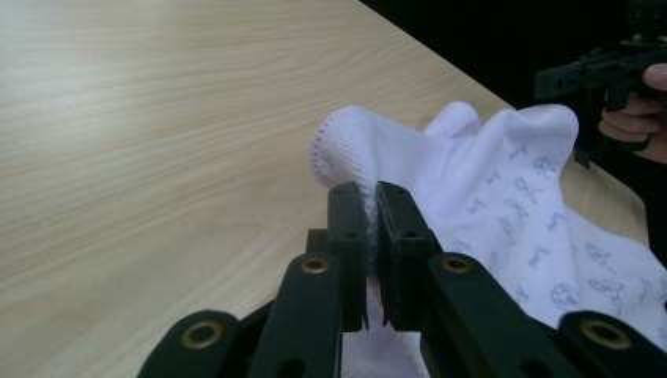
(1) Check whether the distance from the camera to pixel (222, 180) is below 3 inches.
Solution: No.
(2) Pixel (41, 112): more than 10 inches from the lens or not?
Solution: No.
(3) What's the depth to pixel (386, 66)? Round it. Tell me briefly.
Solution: It's 16 inches away.
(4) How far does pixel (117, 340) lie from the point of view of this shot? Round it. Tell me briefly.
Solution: Depth: 5 inches.
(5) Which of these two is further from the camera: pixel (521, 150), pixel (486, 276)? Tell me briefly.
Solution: It would be pixel (521, 150).
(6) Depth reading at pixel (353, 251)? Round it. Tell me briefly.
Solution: That's 3 inches.
